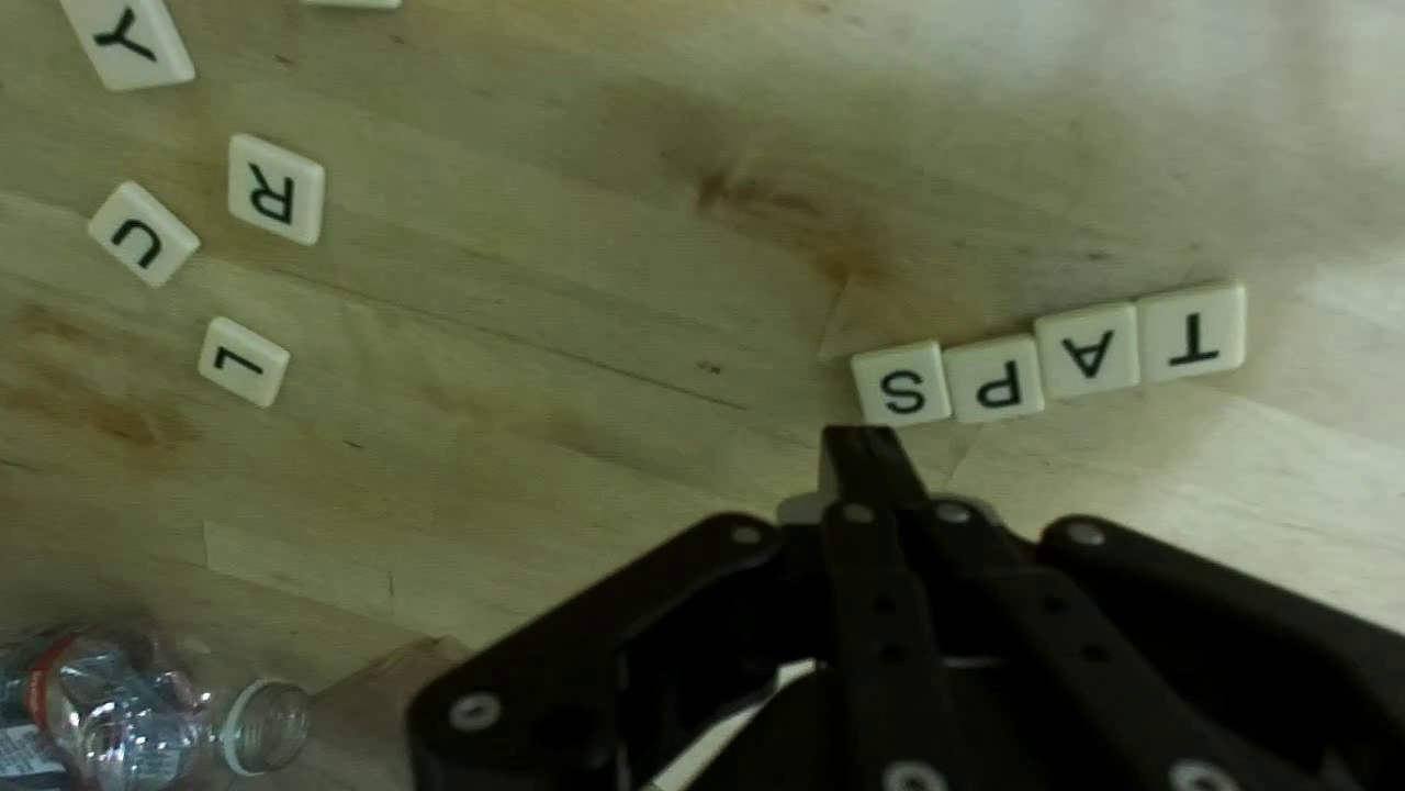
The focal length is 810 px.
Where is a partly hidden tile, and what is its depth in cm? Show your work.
Location: (900, 377)
Opposite edges: (859, 394), (944, 378)
Size in pixels = sqrt((944 - 859)^2 + (394 - 378)^2) = 86 px
Actual size: about 1.9 cm
Depth = focal length * actual size / size in pixels = 810 * 1.9 / 86 = 17.9 cm
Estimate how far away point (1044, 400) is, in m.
0.17
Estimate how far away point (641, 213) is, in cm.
16.6
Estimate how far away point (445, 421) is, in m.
0.20
